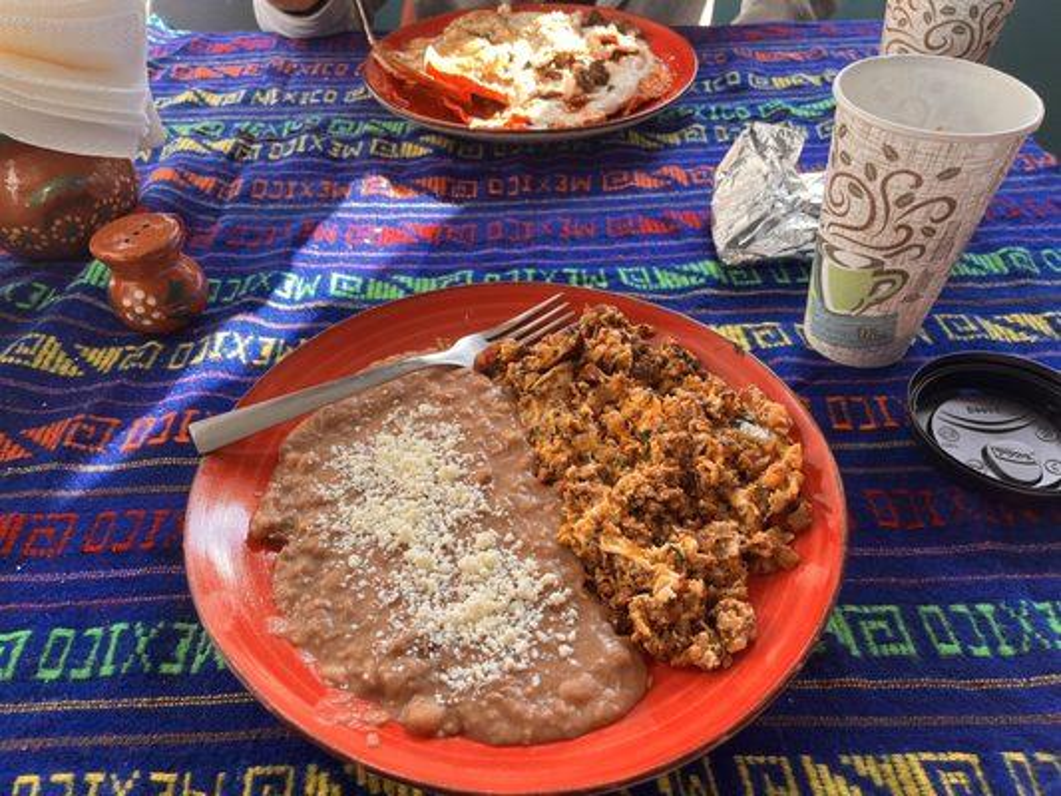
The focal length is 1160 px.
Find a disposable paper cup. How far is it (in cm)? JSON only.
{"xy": [904, 196], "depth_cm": 50.2}
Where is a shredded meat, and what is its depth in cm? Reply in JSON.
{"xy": [659, 482], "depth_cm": 46.3}
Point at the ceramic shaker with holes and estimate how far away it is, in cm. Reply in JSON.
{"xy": [150, 273], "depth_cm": 57.4}
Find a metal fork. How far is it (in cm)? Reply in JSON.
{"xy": [375, 377], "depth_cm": 52.3}
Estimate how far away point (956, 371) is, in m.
0.533
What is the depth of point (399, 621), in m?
0.437
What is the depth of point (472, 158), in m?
0.740
